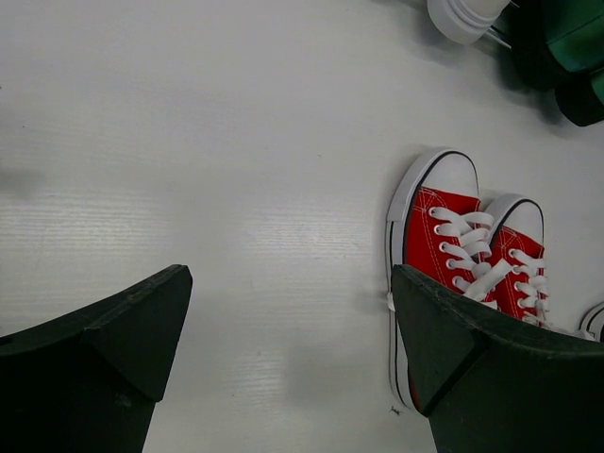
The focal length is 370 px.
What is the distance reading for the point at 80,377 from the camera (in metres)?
0.078

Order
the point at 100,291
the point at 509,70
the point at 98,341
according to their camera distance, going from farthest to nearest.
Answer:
the point at 509,70 > the point at 100,291 > the point at 98,341

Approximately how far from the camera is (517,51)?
0.395m

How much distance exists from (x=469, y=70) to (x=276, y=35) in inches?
9.14

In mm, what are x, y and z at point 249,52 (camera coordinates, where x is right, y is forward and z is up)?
(-48, 321, 157)

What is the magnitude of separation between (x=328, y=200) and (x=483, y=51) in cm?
28.2

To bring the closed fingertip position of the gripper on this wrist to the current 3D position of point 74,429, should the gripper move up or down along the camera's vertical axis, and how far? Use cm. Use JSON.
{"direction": "down", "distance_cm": 2.5}

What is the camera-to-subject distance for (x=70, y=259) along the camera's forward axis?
255mm

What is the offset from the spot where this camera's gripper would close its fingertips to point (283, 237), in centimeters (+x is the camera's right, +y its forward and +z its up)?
(-1.2, 16.7, 1.2)

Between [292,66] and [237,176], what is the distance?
118mm

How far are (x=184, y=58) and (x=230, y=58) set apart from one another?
3.8 centimetres

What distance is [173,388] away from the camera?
0.272m

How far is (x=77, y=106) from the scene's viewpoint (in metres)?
0.266

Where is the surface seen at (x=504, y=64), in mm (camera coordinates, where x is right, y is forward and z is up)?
(243, 444, 203)

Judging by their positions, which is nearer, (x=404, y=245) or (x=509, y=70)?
(x=404, y=245)

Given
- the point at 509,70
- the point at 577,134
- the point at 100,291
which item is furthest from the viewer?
the point at 577,134

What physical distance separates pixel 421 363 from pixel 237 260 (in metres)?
0.206

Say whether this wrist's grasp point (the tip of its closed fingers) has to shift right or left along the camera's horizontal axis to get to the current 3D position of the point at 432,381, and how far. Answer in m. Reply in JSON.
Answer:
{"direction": "right", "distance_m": 0.043}

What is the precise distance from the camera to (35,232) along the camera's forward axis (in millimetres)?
249

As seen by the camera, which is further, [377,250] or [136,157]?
[377,250]

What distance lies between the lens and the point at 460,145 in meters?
0.403

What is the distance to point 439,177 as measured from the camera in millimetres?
337

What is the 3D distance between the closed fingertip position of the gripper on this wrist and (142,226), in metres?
0.172

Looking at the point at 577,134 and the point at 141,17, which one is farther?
the point at 577,134

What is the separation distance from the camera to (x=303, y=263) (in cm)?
32.0

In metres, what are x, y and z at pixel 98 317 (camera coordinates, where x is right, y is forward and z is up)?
(-0.051, 0.091, -0.021)

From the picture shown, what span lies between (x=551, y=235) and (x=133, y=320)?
0.491m
